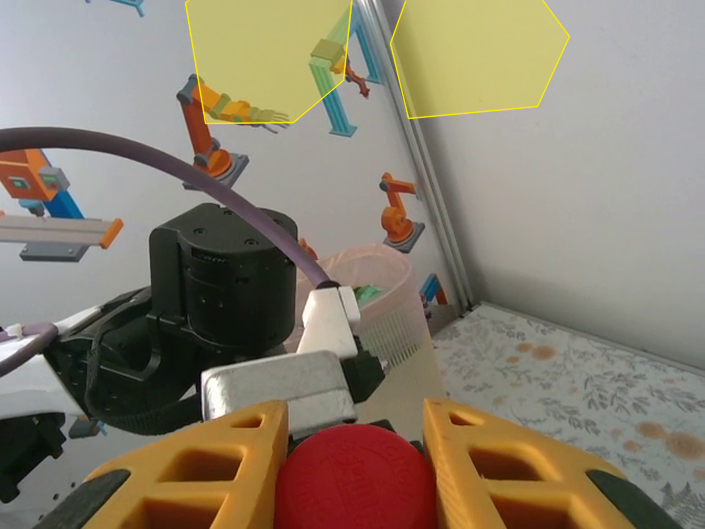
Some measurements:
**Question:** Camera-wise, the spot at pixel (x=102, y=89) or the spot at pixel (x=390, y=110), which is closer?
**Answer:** spot at pixel (x=102, y=89)

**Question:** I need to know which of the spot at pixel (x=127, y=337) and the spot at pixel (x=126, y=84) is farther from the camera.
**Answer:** spot at pixel (x=126, y=84)

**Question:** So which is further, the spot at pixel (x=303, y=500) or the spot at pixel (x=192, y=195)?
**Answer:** spot at pixel (x=192, y=195)

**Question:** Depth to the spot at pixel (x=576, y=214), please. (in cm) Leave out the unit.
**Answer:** 73.3

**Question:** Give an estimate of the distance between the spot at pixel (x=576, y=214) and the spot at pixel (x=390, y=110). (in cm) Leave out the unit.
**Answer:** 41.9

